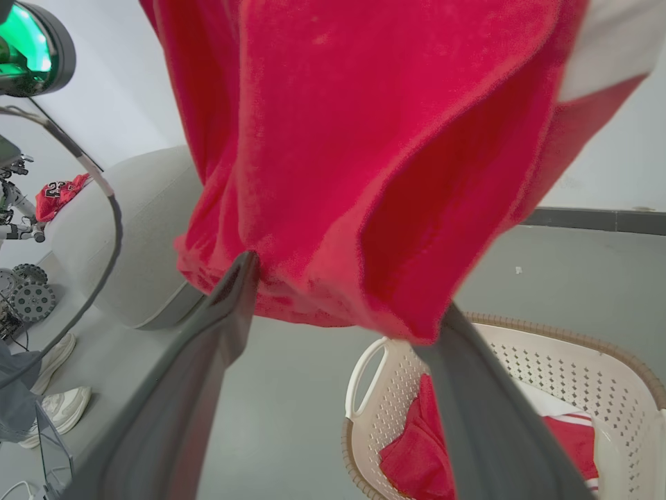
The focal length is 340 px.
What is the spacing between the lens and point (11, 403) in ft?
2.022

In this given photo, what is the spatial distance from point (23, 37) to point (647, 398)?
1.617 feet

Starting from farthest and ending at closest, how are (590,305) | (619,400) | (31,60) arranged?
(590,305) > (619,400) > (31,60)

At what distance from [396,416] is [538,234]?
1.522 ft

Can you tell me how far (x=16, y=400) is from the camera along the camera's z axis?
0.624 metres

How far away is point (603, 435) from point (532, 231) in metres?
0.395

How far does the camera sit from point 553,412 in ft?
1.374

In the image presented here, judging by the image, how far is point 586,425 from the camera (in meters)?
0.397

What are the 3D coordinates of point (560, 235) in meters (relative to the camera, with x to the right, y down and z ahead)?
(0.420, -0.026, 0.659)

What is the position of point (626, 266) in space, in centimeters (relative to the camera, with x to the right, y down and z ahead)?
(46.3, 2.6, 56.0)

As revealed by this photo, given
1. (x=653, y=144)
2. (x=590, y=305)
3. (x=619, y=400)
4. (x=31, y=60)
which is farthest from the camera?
(x=590, y=305)

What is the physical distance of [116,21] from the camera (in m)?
0.720

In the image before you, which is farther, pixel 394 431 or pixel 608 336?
pixel 608 336

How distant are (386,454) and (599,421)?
234 millimetres

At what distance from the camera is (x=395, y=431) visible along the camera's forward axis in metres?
0.415

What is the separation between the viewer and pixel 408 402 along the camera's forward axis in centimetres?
43.7

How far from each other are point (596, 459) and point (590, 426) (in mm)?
35

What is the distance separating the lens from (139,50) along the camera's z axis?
0.750 m

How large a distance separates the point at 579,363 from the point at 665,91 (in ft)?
1.050

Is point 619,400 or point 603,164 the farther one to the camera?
point 603,164

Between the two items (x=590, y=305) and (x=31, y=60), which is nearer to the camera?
(x=31, y=60)

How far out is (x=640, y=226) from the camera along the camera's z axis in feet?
1.747

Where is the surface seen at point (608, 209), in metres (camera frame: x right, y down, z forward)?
(0.422, -0.062, 0.544)
